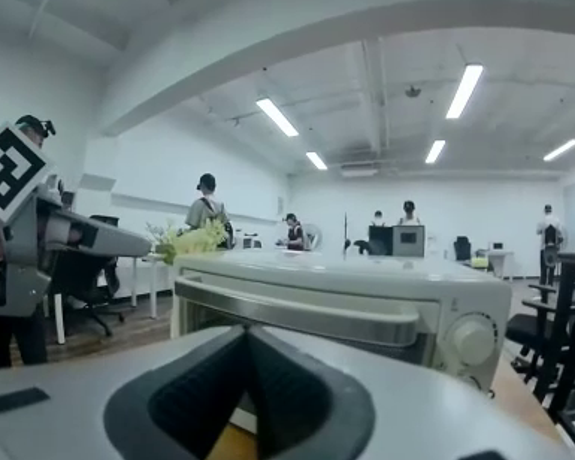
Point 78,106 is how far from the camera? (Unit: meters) 1.698 m
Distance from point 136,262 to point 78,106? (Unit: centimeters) 211.2 cm
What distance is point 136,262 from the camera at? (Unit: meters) 2.568 m
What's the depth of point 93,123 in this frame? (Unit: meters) 1.870 m
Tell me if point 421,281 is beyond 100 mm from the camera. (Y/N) Y
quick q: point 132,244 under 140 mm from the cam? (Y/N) N
